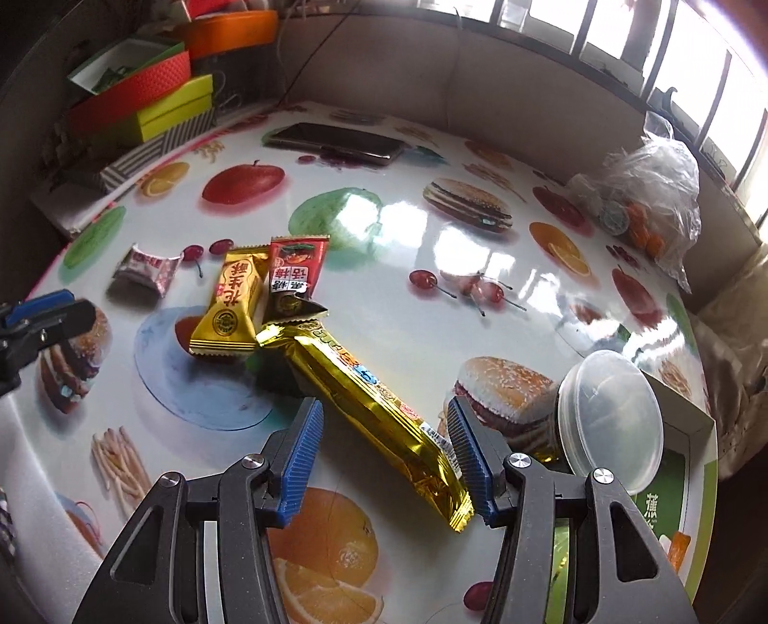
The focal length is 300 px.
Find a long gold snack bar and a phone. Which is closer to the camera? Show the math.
Long gold snack bar: pixel (425, 458), depth: about 11.1 cm
Phone: pixel (316, 137), depth: about 30.2 cm
Compare the depths: 11.1 < 30.2
Closer to the camera: long gold snack bar
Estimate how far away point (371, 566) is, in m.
0.101
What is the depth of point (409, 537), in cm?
11.1
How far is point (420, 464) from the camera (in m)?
0.111
